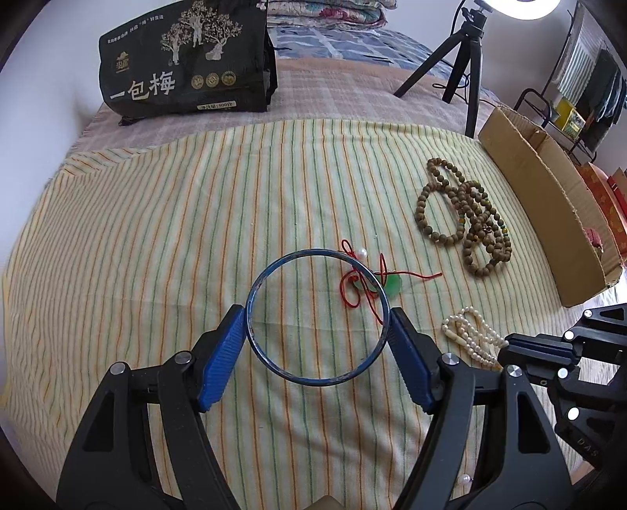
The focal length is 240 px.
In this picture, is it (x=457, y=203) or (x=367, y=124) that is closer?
(x=457, y=203)

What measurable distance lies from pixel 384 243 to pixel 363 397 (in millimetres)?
99

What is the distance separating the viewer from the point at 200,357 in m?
0.074

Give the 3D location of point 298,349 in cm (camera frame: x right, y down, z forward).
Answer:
(-0.9, 5.5, 12.2)

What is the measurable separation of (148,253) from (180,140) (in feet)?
0.394

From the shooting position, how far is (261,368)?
0.114m

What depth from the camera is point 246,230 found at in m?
0.154

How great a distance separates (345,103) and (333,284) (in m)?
0.232

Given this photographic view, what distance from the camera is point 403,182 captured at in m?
0.192

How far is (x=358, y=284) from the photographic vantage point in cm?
14.4

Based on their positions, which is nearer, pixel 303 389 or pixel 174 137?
pixel 303 389

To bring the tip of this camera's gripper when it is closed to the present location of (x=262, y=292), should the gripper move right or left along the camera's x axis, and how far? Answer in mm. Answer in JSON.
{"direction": "left", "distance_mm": 30}

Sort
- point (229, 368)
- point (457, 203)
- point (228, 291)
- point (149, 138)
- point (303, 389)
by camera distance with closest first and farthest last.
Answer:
point (229, 368) → point (303, 389) → point (228, 291) → point (457, 203) → point (149, 138)

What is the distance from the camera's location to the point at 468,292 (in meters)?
0.146

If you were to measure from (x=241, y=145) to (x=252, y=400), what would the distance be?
196 mm

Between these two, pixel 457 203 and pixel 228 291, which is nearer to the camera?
pixel 228 291

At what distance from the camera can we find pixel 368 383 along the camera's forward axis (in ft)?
0.378

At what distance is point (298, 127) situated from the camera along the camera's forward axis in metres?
0.214

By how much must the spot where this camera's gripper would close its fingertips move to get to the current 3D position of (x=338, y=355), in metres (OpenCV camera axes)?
(0.013, 0.024, -0.009)

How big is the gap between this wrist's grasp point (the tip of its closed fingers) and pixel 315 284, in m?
0.017

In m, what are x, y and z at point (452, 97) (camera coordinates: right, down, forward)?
(0.270, -0.294, 0.347)

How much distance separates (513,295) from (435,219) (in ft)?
0.318

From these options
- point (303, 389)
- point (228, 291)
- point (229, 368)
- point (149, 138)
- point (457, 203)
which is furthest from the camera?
point (149, 138)

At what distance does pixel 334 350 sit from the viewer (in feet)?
0.404

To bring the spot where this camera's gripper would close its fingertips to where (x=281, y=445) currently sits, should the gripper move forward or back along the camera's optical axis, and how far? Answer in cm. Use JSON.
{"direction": "back", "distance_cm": 3.6}

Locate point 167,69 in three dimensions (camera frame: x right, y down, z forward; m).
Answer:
(-0.165, -0.200, 0.176)

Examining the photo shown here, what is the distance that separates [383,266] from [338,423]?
100mm
